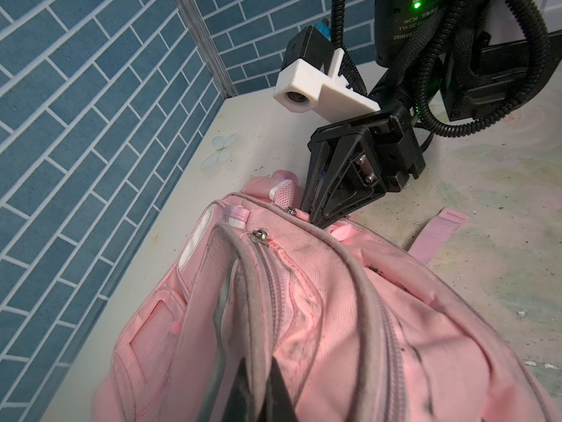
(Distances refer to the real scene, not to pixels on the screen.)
As the crow flies, point x=489, y=231 to point x=338, y=192 is 7.5 inches.
As the crow flies, point x=470, y=190 to point x=496, y=260 is 3.5 inches.
As the crow flies, point x=78, y=58 to point x=230, y=65 is 15.8 inches.
Point x=496, y=260 appears at a camera distance of 10.7 inches.
The nearer to the camera, of point x=230, y=65 and point x=489, y=231, is point x=489, y=231.
